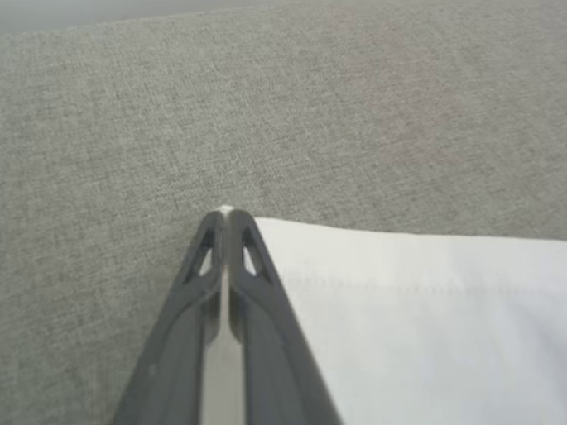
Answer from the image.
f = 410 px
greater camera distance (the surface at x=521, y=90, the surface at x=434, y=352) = surface at x=521, y=90
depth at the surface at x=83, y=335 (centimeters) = 8.0
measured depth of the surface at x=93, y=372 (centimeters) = 7.8
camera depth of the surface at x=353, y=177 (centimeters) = 12.3
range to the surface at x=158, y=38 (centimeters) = 13.1
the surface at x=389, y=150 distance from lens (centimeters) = 13.1
